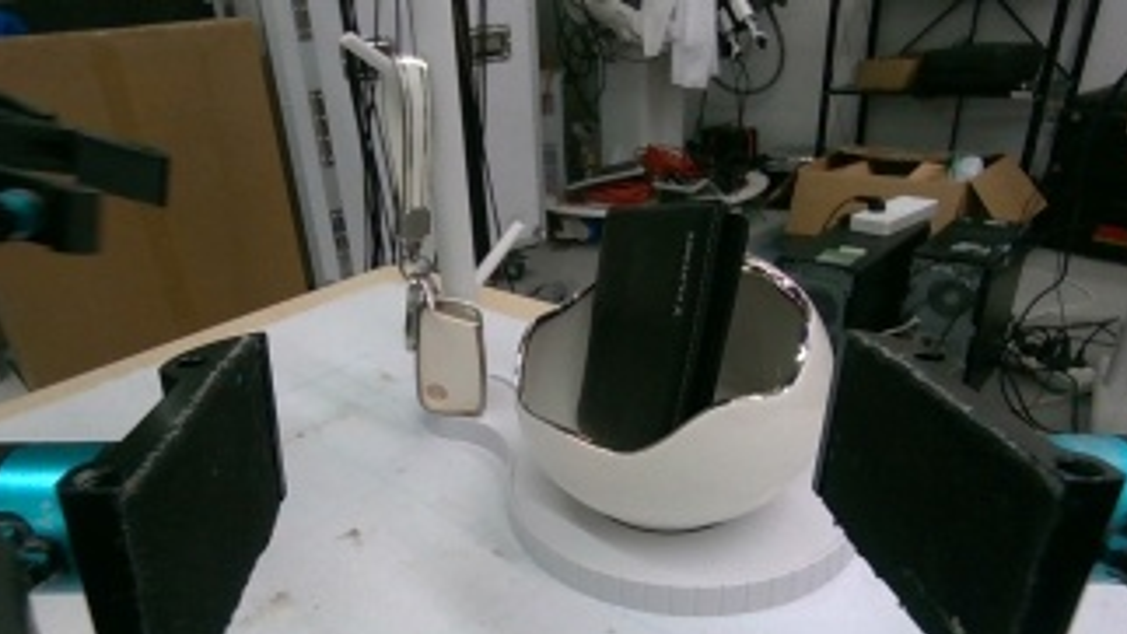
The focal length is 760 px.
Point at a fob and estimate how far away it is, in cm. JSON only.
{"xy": [449, 352], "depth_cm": 42.8}
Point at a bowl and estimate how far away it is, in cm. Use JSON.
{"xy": [673, 443], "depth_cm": 27.5}
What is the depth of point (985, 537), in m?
0.081
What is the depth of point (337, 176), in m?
2.132
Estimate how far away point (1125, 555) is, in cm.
7.8
